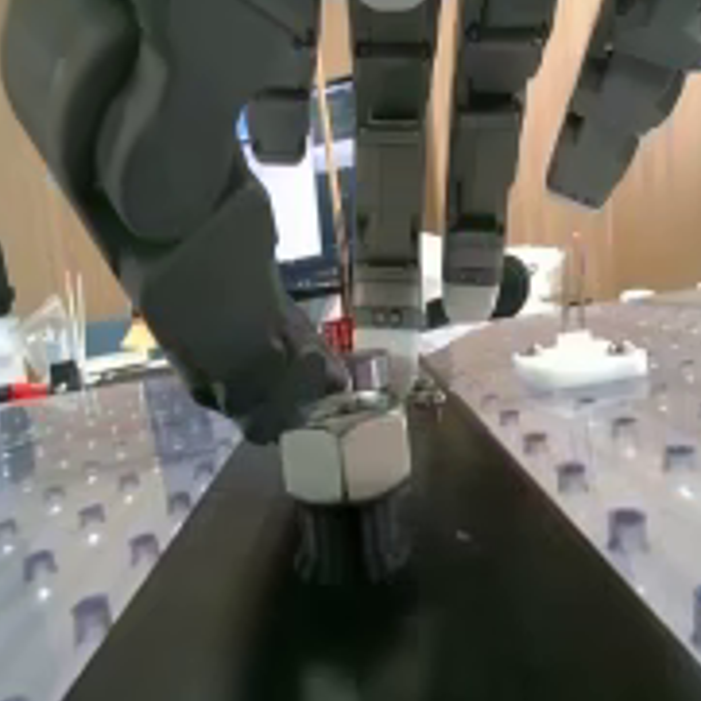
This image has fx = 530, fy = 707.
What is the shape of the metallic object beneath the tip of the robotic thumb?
It is hexagonal, resembling a nut.

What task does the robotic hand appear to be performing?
It appears to be grasping or turning a metal nut-like part mounted on a dark base.

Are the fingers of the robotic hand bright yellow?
No, they are mostly dark grey.

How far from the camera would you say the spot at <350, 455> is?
The depth is 7.3 centimeters.

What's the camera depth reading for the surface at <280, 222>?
About 106.0 centimeters.

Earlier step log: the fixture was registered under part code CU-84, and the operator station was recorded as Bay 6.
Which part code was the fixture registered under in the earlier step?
CU-84

